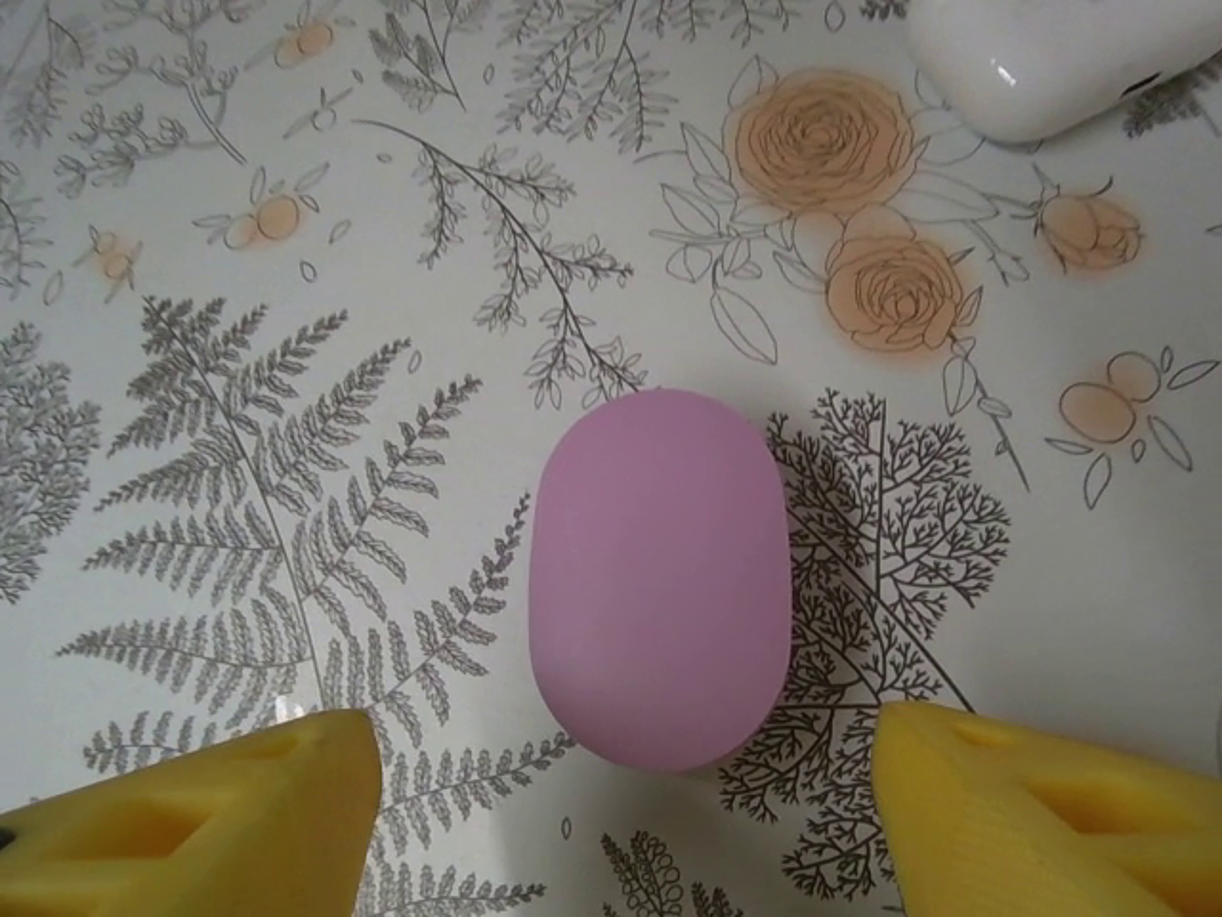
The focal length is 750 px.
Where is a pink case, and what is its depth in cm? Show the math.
Pixel: (659, 545)
Endpoints: (660, 390), (660, 770)
Span in the image = 770 - 390 = 380 px
Real span ~ 5.8 cm
Depth = focal length * real span / span in the image = 750 * 5.8 / 380 = 11.4 cm
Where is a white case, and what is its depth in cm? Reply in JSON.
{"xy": [1028, 67], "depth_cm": 14.1}
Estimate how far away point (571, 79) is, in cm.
18.1
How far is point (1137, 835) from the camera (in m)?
0.061
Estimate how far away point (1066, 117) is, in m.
0.145
